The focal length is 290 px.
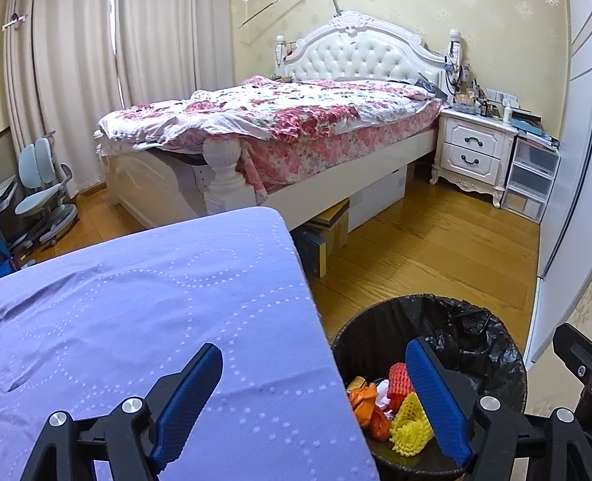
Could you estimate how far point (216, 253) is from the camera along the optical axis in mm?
303

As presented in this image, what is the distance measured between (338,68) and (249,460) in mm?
2780

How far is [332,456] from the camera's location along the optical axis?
129mm

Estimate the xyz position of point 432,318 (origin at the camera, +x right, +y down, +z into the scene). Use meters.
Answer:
(0.206, 0.114, 0.391)

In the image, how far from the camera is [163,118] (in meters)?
0.900

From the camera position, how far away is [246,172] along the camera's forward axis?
0.718m

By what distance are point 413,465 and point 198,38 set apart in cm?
351.6

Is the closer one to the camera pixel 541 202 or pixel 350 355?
pixel 350 355

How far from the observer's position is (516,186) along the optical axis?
147.8 cm

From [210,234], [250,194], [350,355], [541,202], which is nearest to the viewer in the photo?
[210,234]

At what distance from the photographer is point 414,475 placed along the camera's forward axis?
195 mm

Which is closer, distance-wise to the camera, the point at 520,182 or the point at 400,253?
the point at 400,253

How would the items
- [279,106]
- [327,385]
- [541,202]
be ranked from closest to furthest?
1. [327,385]
2. [279,106]
3. [541,202]

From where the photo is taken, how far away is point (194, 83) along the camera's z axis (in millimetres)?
2681

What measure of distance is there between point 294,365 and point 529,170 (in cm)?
197.2

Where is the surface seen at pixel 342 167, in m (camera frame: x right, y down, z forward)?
(0.176, -0.280, 1.084)

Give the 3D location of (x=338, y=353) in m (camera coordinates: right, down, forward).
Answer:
(0.054, 0.145, 0.351)

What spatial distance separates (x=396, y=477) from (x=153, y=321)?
311mm

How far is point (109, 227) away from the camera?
1731mm

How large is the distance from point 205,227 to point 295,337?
20.6cm

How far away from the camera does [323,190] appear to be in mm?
1051

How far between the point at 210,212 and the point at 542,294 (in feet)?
4.357

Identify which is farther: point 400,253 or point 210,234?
point 400,253
